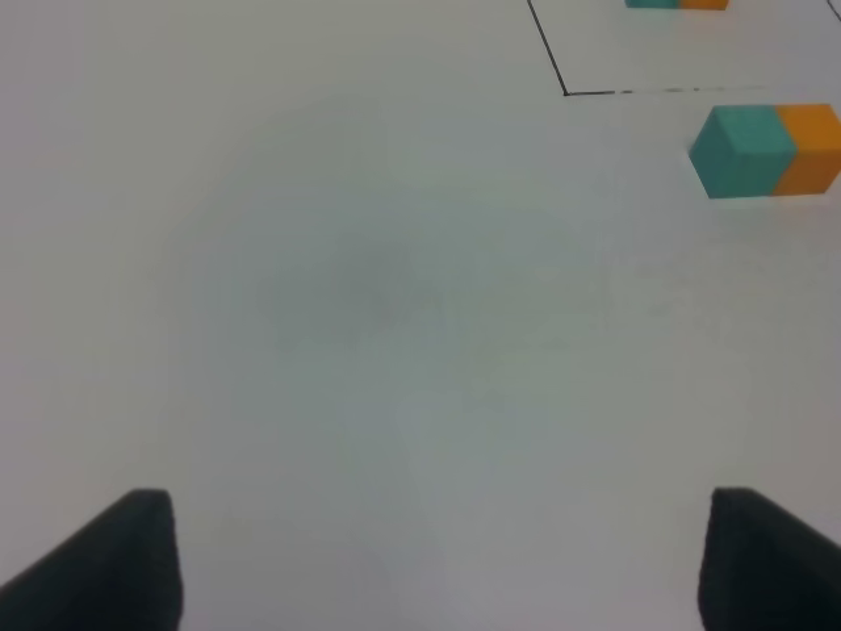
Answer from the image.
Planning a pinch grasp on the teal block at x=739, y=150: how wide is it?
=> 6.2cm
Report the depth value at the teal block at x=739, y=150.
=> 46.8cm
